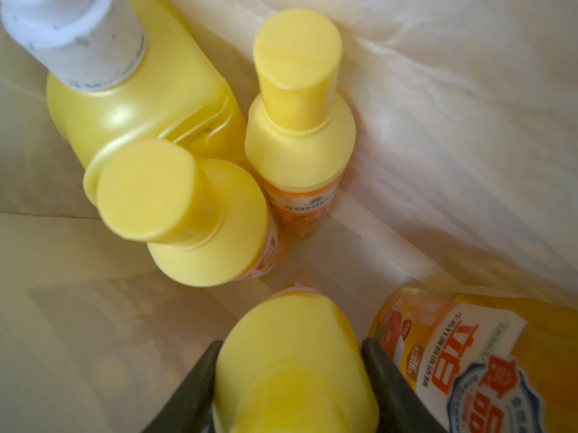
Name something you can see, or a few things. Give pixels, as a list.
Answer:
- small orange plastic bottle [286,329]

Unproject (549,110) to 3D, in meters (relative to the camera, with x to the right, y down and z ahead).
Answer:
(0.071, -0.027, 0.064)

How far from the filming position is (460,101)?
0.264 ft

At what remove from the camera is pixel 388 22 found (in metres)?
0.074

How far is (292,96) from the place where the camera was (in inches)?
2.94

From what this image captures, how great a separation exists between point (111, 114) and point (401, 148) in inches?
4.93

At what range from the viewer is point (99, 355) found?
0.379 feet

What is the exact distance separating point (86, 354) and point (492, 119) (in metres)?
0.183

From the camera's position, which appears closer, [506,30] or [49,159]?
[506,30]

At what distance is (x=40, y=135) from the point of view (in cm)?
12.5

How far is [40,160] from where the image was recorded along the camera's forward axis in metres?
0.132

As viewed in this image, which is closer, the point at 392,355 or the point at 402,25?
the point at 402,25

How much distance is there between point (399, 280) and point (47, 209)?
316 millimetres

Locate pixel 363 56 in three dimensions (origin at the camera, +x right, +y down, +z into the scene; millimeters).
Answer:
(28, -55, 89)

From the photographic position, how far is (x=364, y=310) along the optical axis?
282mm

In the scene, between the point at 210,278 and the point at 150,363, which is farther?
the point at 150,363

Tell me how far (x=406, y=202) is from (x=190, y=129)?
14.0cm

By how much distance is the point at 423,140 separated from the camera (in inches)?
3.99
